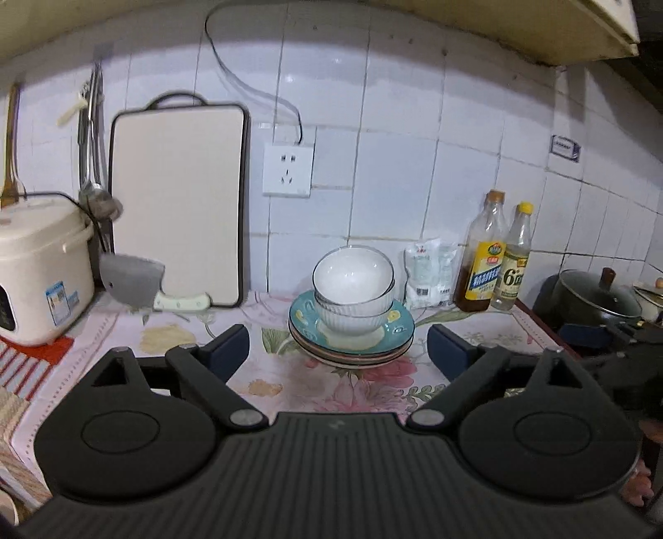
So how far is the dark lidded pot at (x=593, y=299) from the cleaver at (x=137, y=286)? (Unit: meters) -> ~0.932 meters
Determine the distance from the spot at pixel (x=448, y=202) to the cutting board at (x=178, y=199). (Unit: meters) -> ~0.509 meters
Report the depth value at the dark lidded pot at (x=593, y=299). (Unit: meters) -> ~0.493 meters
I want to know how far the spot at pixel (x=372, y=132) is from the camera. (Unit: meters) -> ~0.517 meters
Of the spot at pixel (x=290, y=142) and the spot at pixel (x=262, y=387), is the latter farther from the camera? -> nope
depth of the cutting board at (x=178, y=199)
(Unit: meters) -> ~0.488 meters
